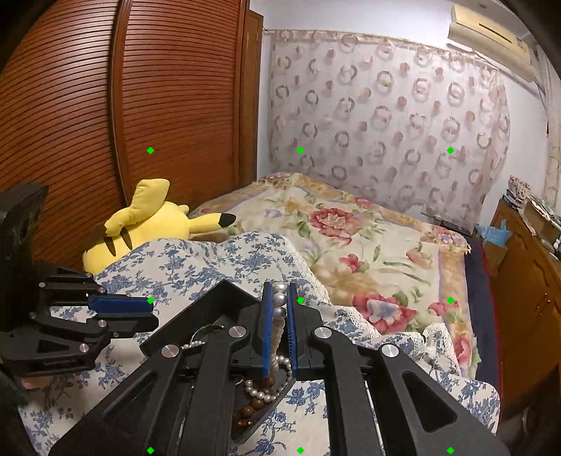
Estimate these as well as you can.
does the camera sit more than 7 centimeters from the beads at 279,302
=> Yes.
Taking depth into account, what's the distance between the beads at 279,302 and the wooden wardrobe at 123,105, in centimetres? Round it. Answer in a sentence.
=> The real-world distance between the beads at 279,302 and the wooden wardrobe at 123,105 is approximately 89 centimeters.
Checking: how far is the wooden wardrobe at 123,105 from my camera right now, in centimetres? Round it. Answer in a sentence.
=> The distance between the lens and the wooden wardrobe at 123,105 is 53 centimeters.
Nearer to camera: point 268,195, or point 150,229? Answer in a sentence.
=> Checking point 268,195 against point 150,229, the one with less depth is point 150,229.
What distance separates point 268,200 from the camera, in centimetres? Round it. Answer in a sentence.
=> Relative to the camera, point 268,200 sits at a depth of 112 centimeters.
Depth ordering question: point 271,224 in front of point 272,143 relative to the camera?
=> Yes.
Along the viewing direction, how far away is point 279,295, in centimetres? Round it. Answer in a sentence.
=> The depth of point 279,295 is 12 centimeters.
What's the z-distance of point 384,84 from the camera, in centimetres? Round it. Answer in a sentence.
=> From where the picture was taken, point 384,84 is about 131 centimeters away.
